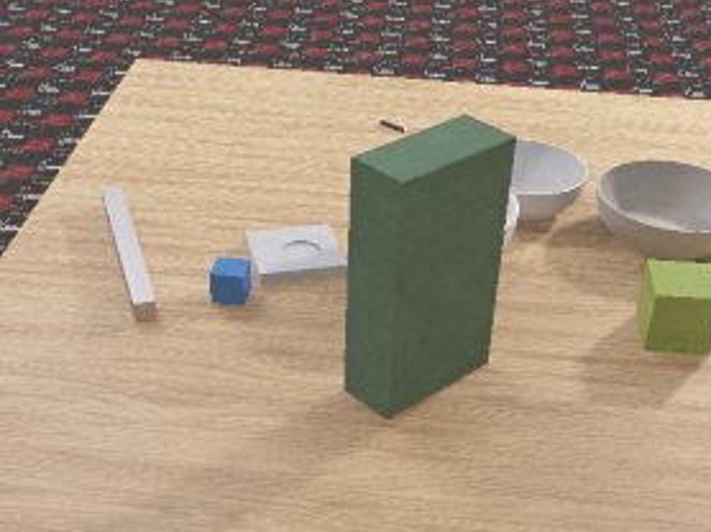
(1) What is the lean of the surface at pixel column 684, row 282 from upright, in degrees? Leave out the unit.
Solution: 89
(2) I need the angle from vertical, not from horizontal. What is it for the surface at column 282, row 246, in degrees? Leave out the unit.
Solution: 85
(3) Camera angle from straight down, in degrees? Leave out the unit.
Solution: 59
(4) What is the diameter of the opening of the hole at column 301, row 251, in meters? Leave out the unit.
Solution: 0.036
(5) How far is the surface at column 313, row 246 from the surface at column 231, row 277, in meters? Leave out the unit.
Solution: 0.106
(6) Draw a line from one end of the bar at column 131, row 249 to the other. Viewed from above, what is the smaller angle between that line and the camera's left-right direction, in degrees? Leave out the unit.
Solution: 73
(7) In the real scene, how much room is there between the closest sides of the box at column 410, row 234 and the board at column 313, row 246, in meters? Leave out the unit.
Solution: 0.116
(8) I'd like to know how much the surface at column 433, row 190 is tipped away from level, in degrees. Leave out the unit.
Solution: 90
